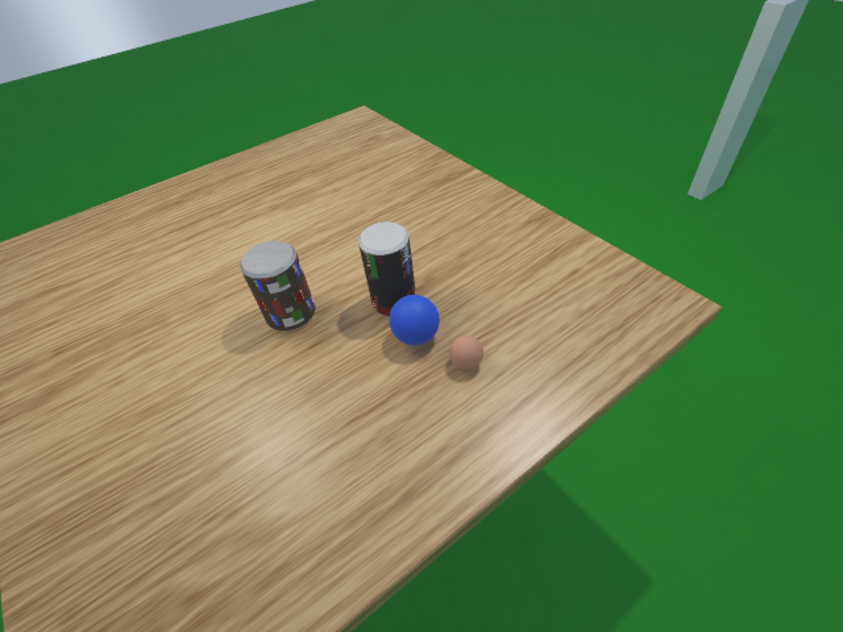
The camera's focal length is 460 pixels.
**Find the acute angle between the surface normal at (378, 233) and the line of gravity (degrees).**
0

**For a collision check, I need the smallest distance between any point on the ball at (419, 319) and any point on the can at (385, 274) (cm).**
1.0

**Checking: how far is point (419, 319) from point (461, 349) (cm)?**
6.5

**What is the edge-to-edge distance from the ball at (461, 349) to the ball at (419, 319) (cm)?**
2.7

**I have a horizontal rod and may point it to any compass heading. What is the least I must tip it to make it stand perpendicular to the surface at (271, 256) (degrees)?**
90

